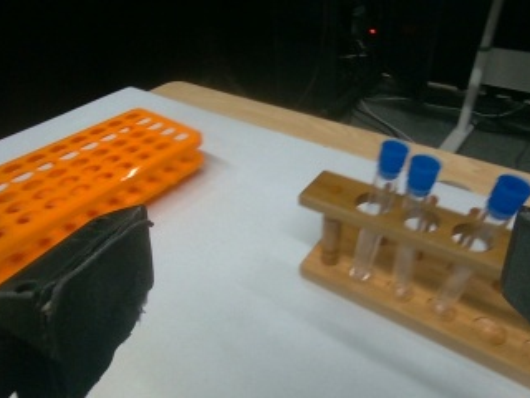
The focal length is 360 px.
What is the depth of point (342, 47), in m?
1.778
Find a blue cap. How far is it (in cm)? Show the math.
Pixel: (512, 189)
Edges: (491, 215), (521, 178)
Span in the image = sqrt((521 - 491)^2 + (215 - 178)^2) = 48 px
True span ≈ 2.3 cm
Distance from the camera = focal length * true span / span in the image = 360 * 2.3 / 48 = 17.2 cm
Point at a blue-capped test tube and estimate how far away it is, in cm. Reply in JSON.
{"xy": [393, 150], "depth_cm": 20.3}
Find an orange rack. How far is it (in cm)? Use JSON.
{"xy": [10, 211], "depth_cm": 30.2}
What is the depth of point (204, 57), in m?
1.597
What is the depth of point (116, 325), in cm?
7.2
